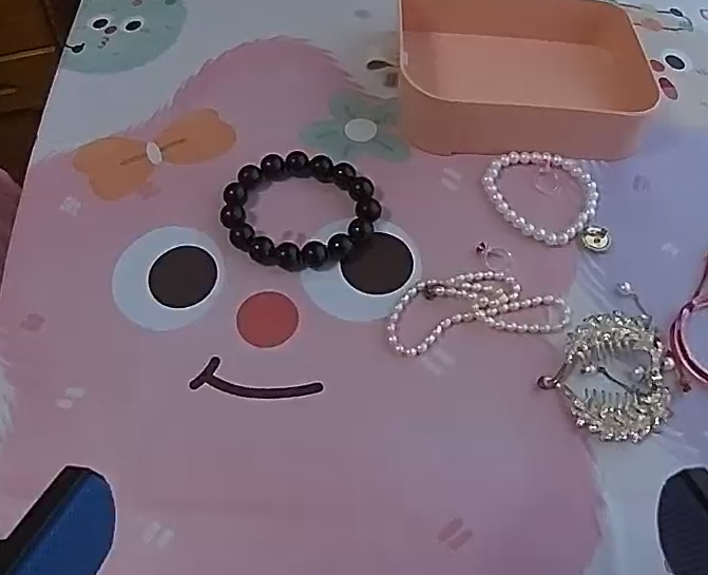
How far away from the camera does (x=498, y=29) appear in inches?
18.18

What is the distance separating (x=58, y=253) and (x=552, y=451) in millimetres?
308

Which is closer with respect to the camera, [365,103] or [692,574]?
[692,574]

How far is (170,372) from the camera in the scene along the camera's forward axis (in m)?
0.336

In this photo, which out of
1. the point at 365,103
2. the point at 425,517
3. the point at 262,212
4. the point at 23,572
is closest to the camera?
the point at 23,572

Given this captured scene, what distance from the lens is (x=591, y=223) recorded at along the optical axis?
0.383 meters

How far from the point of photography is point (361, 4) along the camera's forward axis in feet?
1.612

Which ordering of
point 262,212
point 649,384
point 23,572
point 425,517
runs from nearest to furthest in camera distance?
1. point 23,572
2. point 425,517
3. point 649,384
4. point 262,212

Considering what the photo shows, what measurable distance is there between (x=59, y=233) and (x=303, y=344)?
0.574 feet

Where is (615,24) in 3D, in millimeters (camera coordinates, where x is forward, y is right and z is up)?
(435, 197, 199)

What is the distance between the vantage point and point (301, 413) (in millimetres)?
325

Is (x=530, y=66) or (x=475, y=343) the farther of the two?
(x=530, y=66)

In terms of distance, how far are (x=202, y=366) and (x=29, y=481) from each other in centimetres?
11.6

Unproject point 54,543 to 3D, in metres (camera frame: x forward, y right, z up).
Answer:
(0.088, -0.047, -0.040)

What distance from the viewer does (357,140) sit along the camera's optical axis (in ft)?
1.362

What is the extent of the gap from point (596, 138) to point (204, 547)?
33.2cm

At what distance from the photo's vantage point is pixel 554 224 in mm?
383

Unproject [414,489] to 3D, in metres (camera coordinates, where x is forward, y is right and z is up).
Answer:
(0.306, 0.029, -0.098)

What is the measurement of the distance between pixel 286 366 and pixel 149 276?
0.100 meters

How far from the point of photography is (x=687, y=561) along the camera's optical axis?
0.094 meters

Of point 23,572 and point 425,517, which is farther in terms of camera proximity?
point 425,517

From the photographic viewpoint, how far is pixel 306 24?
478mm

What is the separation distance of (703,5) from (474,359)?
17.43 inches
